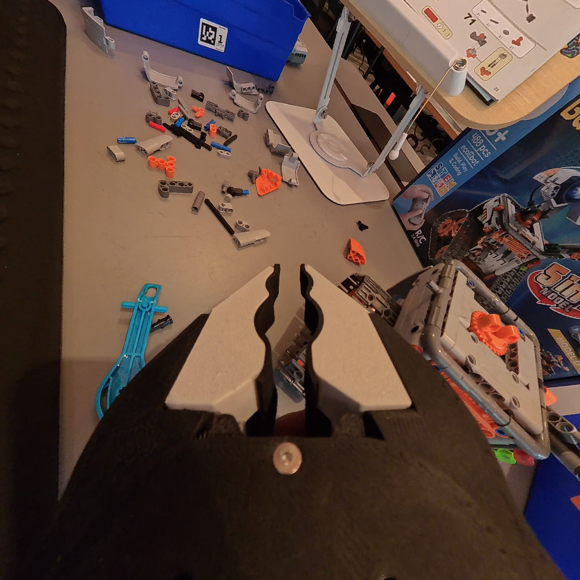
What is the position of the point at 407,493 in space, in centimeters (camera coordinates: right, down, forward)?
(2.2, 3.8, 4.5)

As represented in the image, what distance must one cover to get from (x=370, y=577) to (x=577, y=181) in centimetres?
37.6

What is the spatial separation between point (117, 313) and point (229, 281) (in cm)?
8.7

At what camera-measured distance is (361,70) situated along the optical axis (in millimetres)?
2278

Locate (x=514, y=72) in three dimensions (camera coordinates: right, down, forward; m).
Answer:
(0.220, -0.213, 0.238)

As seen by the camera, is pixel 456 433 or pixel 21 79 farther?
pixel 21 79

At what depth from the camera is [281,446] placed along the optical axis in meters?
0.052

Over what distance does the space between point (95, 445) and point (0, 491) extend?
108 millimetres

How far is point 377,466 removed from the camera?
4.8 cm

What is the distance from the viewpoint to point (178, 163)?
261mm

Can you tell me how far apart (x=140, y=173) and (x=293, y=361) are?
22.7 centimetres

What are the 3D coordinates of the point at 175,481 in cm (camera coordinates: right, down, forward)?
(-2.2, 3.6, 4.6)

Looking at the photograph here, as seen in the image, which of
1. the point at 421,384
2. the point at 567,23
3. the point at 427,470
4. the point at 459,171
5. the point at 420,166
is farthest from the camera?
the point at 420,166

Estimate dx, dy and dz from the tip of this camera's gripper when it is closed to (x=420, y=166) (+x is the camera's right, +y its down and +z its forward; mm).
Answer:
(316, -285, 438)

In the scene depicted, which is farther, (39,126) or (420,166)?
(420,166)

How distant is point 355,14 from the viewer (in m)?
0.283

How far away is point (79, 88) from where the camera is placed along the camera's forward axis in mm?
249

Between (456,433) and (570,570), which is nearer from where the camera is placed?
(456,433)

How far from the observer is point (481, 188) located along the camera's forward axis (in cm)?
31.2

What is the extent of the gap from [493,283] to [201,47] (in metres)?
0.534

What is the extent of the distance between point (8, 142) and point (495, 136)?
1.568ft

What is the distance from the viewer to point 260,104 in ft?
1.202

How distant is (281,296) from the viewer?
0.239 metres

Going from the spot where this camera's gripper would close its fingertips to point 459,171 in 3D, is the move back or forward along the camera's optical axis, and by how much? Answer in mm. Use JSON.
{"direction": "forward", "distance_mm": 182}

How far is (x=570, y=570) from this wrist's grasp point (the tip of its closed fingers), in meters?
0.307

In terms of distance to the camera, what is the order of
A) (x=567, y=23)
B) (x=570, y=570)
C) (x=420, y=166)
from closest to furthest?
(x=570, y=570)
(x=567, y=23)
(x=420, y=166)

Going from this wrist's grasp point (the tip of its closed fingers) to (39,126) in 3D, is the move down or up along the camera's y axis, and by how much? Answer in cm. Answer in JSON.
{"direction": "up", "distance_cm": 11.5}
